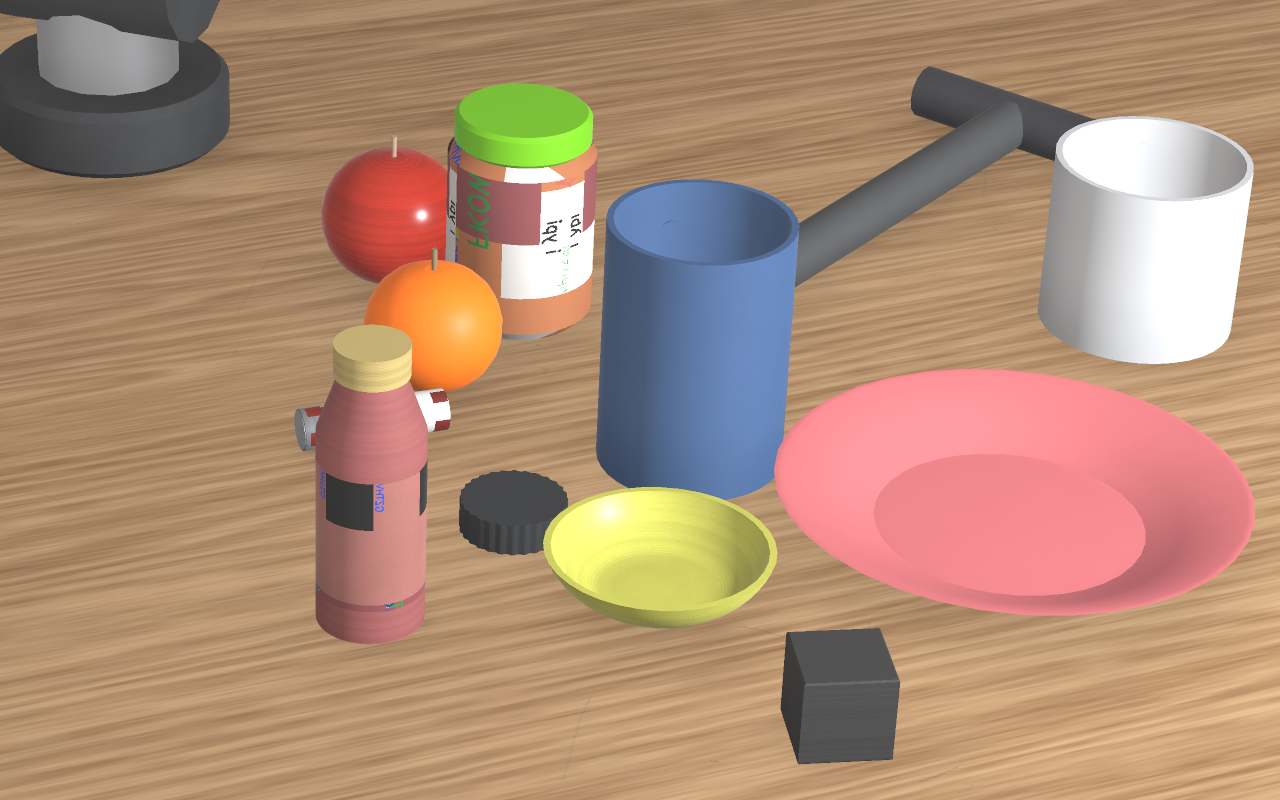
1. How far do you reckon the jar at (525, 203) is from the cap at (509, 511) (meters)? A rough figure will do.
approximately 0.2 meters
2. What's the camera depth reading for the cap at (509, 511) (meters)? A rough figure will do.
approximately 1.4 meters
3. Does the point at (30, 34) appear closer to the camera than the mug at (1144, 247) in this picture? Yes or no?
no
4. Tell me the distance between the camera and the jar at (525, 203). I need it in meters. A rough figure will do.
approximately 1.6 meters
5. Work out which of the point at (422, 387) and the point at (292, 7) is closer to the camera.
the point at (422, 387)
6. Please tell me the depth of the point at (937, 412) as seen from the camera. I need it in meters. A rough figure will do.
approximately 1.5 meters
